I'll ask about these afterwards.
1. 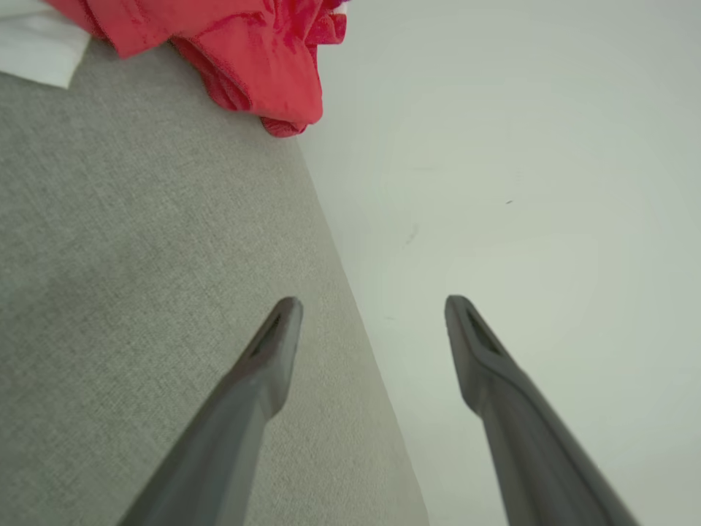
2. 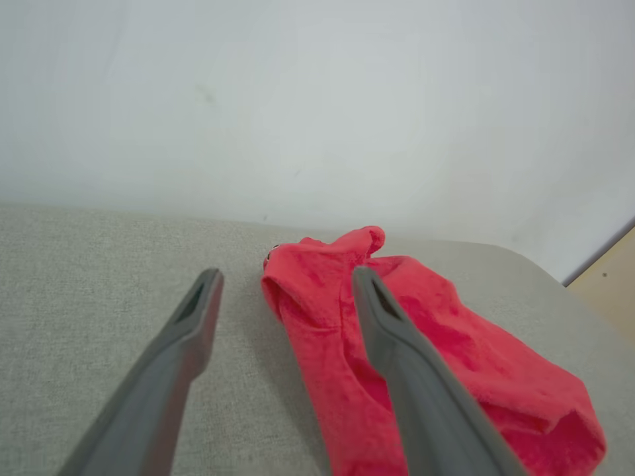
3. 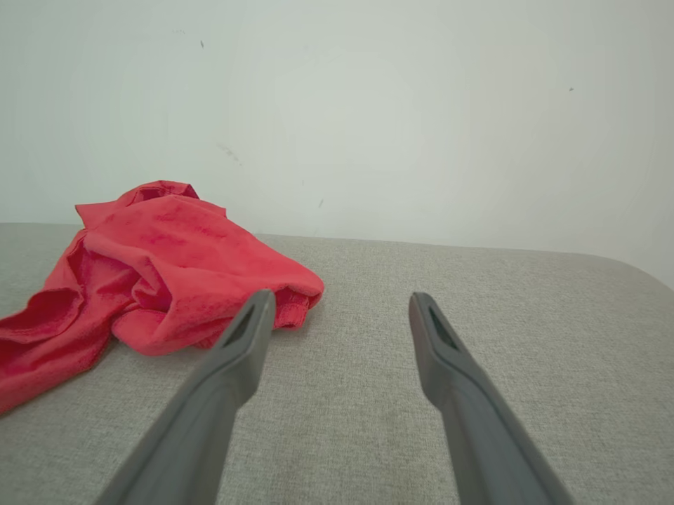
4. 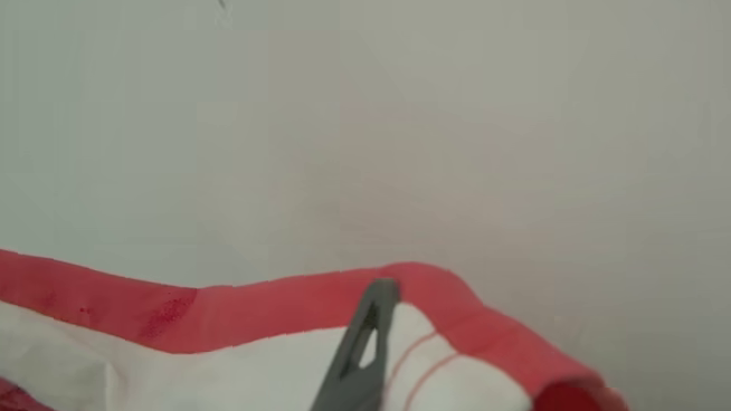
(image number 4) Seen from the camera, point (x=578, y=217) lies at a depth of 340 mm.
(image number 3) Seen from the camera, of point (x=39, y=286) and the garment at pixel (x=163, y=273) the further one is point (x=39, y=286).
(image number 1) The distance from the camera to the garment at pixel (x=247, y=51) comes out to 198 mm.
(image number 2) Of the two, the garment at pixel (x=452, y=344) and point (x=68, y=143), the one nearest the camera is the garment at pixel (x=452, y=344).
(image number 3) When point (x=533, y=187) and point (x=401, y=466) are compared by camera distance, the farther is point (x=533, y=187).
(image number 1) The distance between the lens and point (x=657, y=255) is 573 mm.
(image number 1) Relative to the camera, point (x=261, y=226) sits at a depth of 252 mm.
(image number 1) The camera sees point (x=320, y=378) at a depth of 282 mm.
